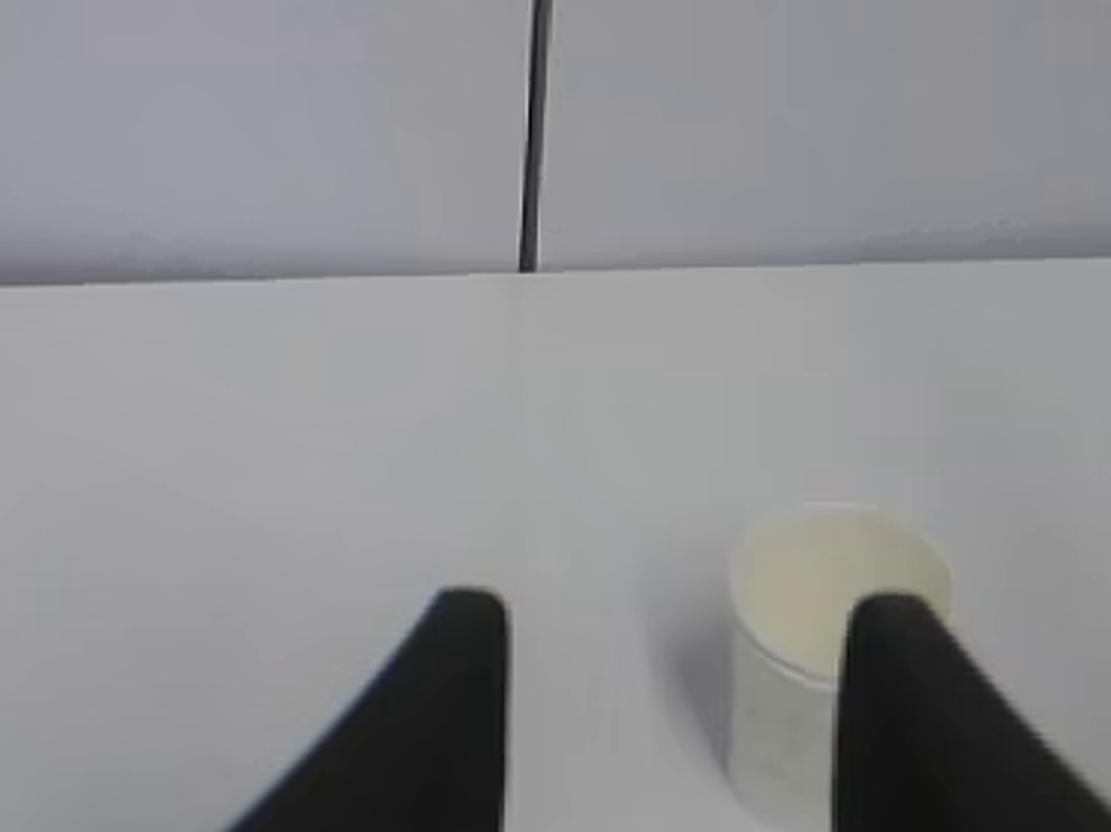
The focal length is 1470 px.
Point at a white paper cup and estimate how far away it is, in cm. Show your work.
Location: (812, 563)
Endpoints: (732, 783), (879, 511)
Apparent span = √((879 − 732)² + (783 − 511)²) = 309 px
True span ≈ 9.9 cm
Distance from the camera = focal length × true span ÷ apparent span = 1470 × 9.9 ÷ 309 = 47.1 cm
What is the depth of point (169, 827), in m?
0.451
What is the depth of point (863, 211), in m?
0.749
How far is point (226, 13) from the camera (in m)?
0.634
